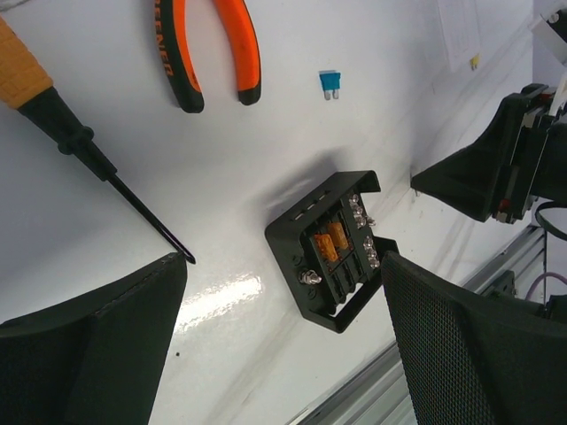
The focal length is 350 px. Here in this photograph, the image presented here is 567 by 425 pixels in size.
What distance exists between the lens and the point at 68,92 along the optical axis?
0.15 metres

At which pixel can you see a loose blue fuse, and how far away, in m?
[330, 84], 0.257 m

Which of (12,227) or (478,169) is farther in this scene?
(478,169)

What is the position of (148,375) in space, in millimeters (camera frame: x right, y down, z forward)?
(-44, 53, 112)

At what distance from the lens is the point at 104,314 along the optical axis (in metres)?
0.09

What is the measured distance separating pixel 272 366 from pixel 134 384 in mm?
155

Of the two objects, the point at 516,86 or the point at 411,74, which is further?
the point at 516,86

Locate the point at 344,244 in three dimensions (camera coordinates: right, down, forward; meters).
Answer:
(0.040, 0.020, 0.231)

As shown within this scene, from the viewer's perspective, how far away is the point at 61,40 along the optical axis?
150 mm

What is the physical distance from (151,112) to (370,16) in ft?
0.69

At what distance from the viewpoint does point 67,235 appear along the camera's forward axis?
0.16m

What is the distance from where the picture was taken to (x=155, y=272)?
11.9cm

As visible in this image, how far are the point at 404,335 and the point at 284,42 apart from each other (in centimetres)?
19.5

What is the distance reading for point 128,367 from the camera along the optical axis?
99mm

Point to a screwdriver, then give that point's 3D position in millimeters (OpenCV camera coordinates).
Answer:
(97, 168), at (-83, -20, 154)

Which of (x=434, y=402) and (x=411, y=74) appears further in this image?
(x=411, y=74)

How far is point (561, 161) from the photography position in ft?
0.78

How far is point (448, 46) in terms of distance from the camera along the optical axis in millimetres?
375
